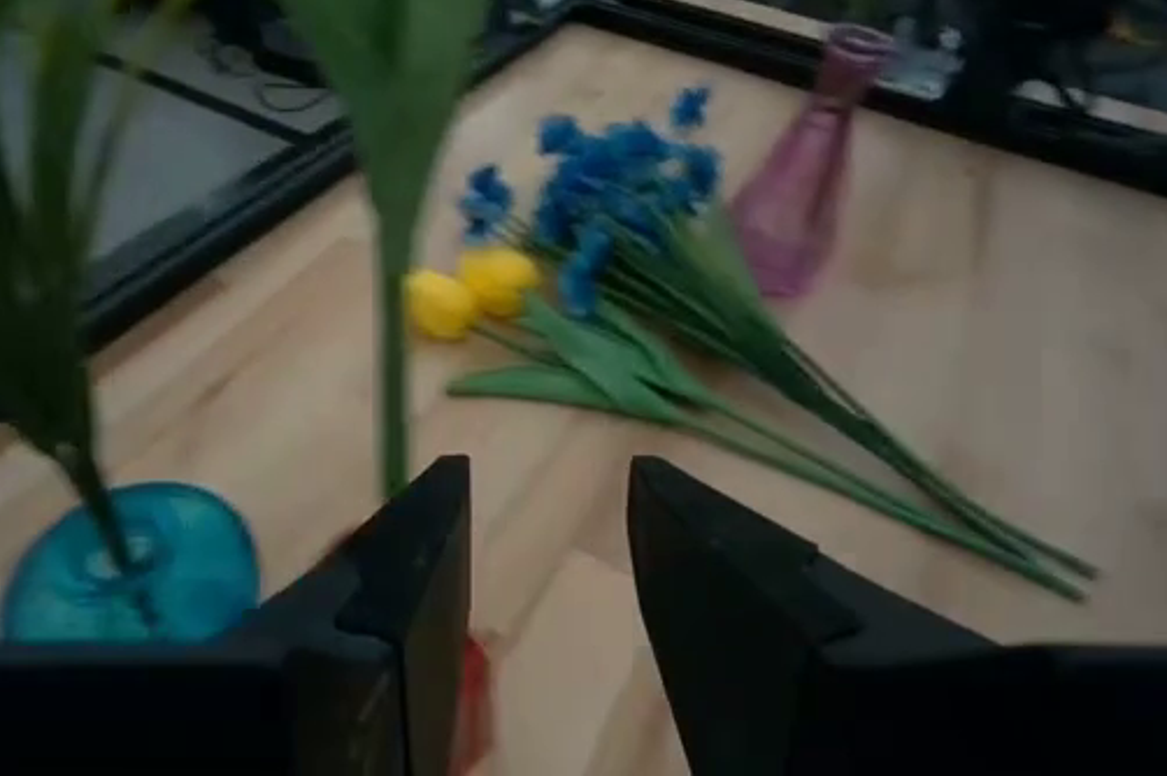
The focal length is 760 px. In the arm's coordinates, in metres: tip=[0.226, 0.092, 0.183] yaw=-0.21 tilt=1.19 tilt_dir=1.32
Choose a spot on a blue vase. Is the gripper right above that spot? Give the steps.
Blue vase: pixel (187, 593)
Going straight down, the gripper lands: below the picture
Offset right in the picture ≈ -0.084 m
Offset up in the picture ≈ 0.042 m
Picture right, in the arm's axes = (cos(yaw), sin(yaw)) = (cos(-0.21), sin(-0.21)) = (0.978, -0.208)
Picture up, in the arm's axes = (-sin(yaw), cos(yaw)) = (0.208, 0.978)
Move = offset right · picture right + offset up · picture up = -0.084 · (0.978, -0.208) + 0.042 · (0.208, 0.978) = (-0.073, 0.059) m
New position = tip + move = (0.226, 0.092) + (-0.073, 0.059) = (0.153, 0.151) m
Length of the move = √((-0.073)² + 0.059²) = 0.094 m
Lined up (within 0.02 m)? 0.094 ≥ 0.02, so no
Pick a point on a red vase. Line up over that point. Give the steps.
Red vase: pixel (786, 205)
Going straight down, the gripper lands: below the picture
Offset right in the picture ≈ 0.171 m
Offset up in the picture ≈ 0.312 m
Picture right, in the arm's axes = (cos(yaw), sin(yaw)) = (cos(-0.21), sin(-0.21)) = (0.978, -0.208)
Picture up, in the arm's axes = (-sin(yaw), cos(yaw)) = (0.208, 0.978)
Move = offset right · picture right + offset up · picture up = 0.171 · (0.978, -0.208) + 0.312 · (0.208, 0.978) = (0.232, 0.270) m
New position = tip + move = (0.226, 0.092) + (0.232, 0.270) = (0.458, 0.362) m
Length of the move = √(0.232² + 0.270²) = 0.356 m
Already lined up (within 0.02 m)? 0.356 ≥ 0.02, so no
